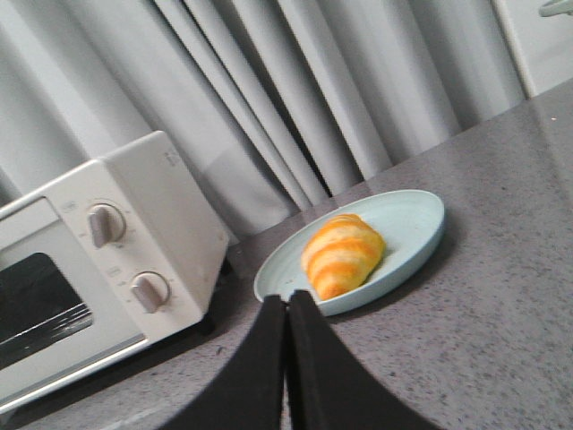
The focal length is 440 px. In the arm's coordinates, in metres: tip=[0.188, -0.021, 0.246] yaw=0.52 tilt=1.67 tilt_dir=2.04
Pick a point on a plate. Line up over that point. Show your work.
Plate: pixel (411, 224)
Going straight down, the gripper lands: below the image
Offset right in the image ≈ 0.075 m
Offset up in the image ≈ 0.320 m
Image right, in the arm's axes = (cos(yaw), sin(yaw)) = (cos(0.52), sin(0.52)) = (0.868, 0.497)
Image up, in the arm's axes = (-sin(yaw), cos(yaw)) = (-0.497, 0.868)
Move = offset right × image right + offset up × image up = 0.075 × (0.868, 0.497) + 0.320 × (-0.497, 0.868) = (-0.094, 0.315) m
Goal = tip + move = (0.188, -0.021) + (-0.094, 0.315) = (0.094, 0.294) m
Distance to move = √((-0.094)² + 0.315²) = 0.329 m
Already lined up (within 0.02 m)? 0.329 ≥ 0.02, so no
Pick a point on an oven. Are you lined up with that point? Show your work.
Oven: pixel (99, 260)
Going straight down, the gripper lands: below the image
Offset right in the image ≈ -0.195 m
Offset up in the image ≈ 0.279 m
Image right, in the arm's axes = (cos(yaw), sin(yaw)) = (cos(0.52), sin(0.52)) = (0.868, 0.497)
Image up, in the arm's axes = (-sin(yaw), cos(yaw)) = (-0.497, 0.868)
Move = offset right × image right + offset up × image up = -0.195 × (0.868, 0.497) + 0.279 × (-0.497, 0.868) = (-0.308, 0.145) m
Goal = tip + move = (0.188, -0.021) + (-0.308, 0.145) = (-0.120, 0.124) m
Distance to move = √((-0.308)² + 0.145²) = 0.340 m
Lined up (within 0.02 m)? 0.340 ≥ 0.02, so no
